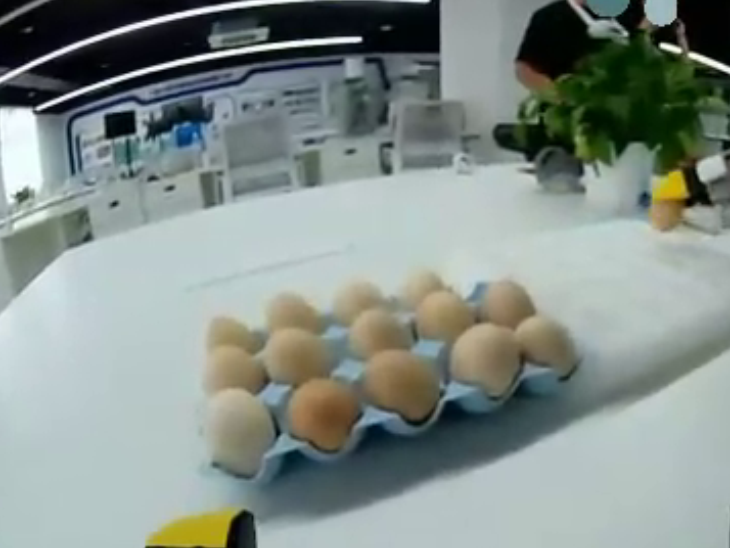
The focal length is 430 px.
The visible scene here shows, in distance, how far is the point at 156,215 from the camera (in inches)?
99.11

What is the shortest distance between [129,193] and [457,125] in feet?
7.308

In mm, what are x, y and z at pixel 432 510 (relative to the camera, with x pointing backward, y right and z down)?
(-193, 28, 118)

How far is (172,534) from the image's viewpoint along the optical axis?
0.281 ft

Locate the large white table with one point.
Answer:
[84,426]

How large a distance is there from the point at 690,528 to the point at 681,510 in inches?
0.50

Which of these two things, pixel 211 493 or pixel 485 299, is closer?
pixel 211 493

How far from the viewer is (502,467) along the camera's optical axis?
0.693ft

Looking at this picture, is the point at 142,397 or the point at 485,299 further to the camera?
the point at 142,397

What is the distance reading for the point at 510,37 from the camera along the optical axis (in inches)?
115.10

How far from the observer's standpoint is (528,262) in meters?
0.410

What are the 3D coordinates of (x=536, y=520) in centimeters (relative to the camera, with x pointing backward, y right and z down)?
(-17.3, 7.7, 11.9)

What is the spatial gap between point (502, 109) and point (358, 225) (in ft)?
9.393

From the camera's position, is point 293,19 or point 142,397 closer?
point 142,397

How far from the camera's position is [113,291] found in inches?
23.47

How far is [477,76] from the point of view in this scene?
3312 millimetres

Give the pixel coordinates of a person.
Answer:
(585, 25)

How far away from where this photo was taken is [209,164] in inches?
103.44

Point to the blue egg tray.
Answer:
[293,457]

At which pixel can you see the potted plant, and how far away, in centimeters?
(626, 99), 60.0 centimeters

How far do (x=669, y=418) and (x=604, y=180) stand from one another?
64.6 centimetres
